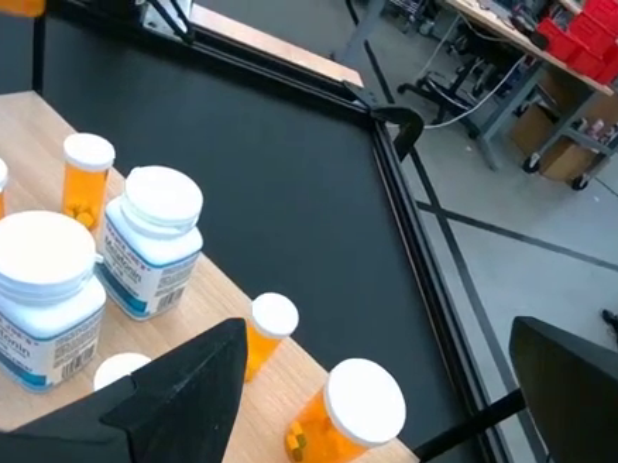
Which side of centre would the white bottle seen at 151,233 appear on in a copy of this photo wrongly mirrored left-to-right twice, left or right?
A: left B: right
A
A stop to keep the wide white cap seen at 88,148 from being shoved away by the gripper should go on which side of the wide white cap seen at 88,148, left or right, in the camera's view?
A: left B: right
A
To drag a selection box from the center of the white bottle seen at 151,233 to the center of the wide white cap seen at 88,148 in top-origin pixel coordinates, would the y displacement be negative or positive?
A: positive B: negative
B
